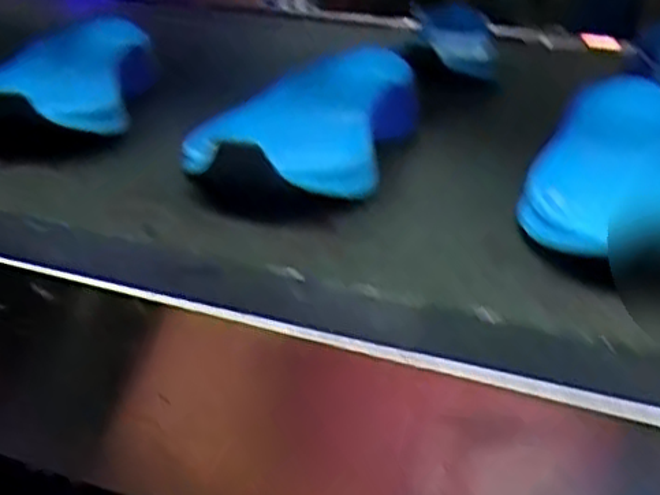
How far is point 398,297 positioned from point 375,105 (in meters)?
0.193

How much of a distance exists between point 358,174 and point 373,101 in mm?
67

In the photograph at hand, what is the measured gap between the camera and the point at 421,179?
45.1 cm

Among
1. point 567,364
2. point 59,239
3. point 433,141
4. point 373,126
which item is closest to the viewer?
point 567,364

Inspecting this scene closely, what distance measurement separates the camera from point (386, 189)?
0.423m

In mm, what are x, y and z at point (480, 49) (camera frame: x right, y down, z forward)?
(134, -176, 726)

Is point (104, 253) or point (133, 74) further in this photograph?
point (133, 74)

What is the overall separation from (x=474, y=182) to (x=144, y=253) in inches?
7.84

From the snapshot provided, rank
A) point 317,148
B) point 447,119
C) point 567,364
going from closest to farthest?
1. point 567,364
2. point 317,148
3. point 447,119

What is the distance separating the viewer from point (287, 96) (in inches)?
18.37

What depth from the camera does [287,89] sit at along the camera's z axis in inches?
18.72

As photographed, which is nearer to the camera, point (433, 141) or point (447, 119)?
point (433, 141)

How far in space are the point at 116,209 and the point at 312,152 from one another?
0.098m

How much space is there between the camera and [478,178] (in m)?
0.483

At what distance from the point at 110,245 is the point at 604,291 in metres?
0.216

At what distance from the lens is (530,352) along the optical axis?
0.271m

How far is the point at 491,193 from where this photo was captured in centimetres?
46.4

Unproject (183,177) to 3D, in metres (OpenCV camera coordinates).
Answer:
(-0.069, -0.033, 0.387)

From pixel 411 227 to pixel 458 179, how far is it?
93 mm

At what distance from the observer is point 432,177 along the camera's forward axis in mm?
458

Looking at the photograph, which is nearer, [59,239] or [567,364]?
[567,364]

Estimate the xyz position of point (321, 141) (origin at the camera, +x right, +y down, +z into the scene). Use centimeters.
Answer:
(-0.4, -5.5, 42.2)

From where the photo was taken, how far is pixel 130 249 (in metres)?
0.380
